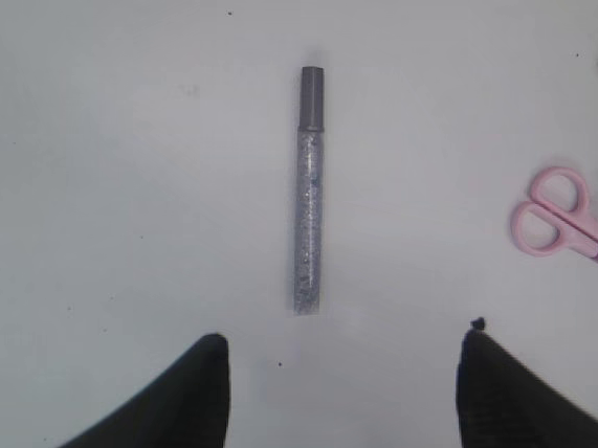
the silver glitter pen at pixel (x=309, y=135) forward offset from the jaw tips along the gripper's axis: 0.16 meters
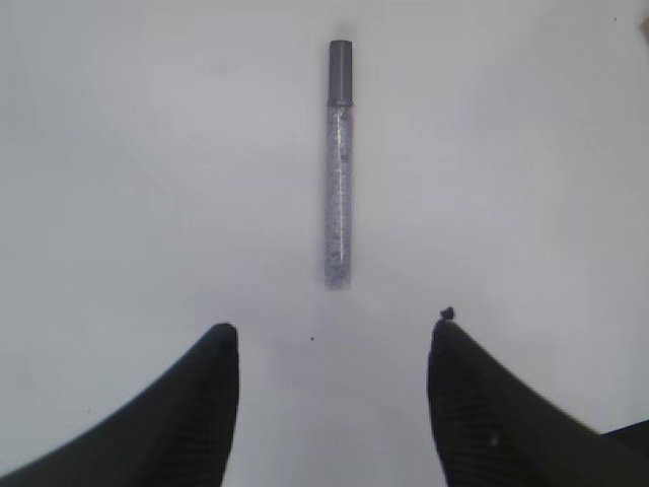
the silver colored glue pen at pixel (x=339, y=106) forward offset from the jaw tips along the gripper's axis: 0.16 meters
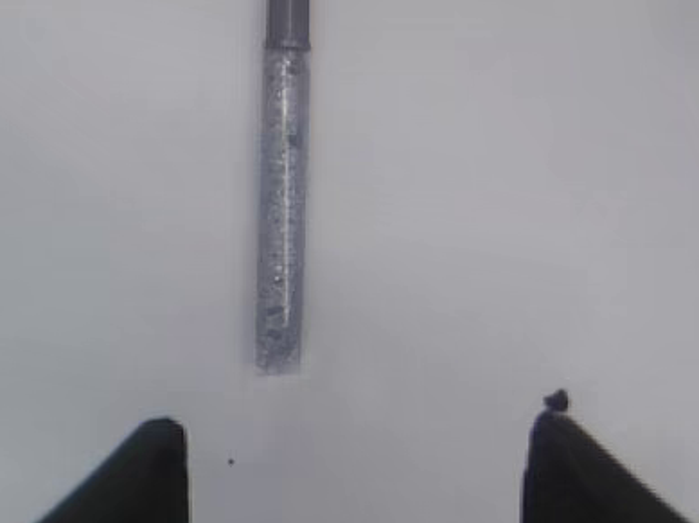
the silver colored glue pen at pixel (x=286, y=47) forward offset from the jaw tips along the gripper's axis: 0.16 meters
